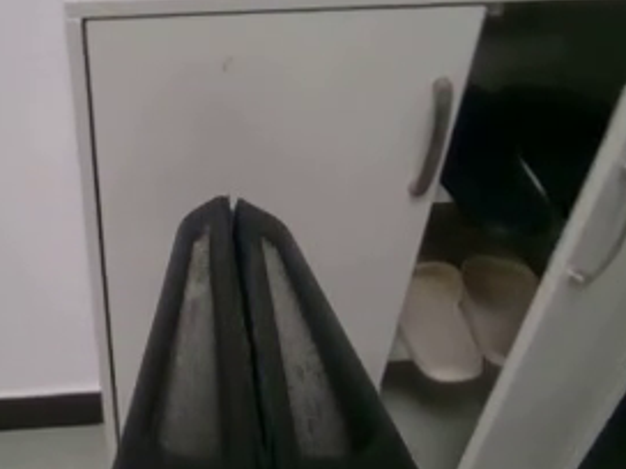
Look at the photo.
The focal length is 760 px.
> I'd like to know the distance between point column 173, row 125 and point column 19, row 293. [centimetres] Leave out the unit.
61.4
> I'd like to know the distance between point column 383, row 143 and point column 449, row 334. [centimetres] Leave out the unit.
40.6
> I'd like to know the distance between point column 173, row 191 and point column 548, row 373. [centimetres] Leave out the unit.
40.3
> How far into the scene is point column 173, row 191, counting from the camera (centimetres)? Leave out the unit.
60.1
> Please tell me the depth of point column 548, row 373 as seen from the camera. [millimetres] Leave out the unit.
763
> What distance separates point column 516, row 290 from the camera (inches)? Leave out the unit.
40.5
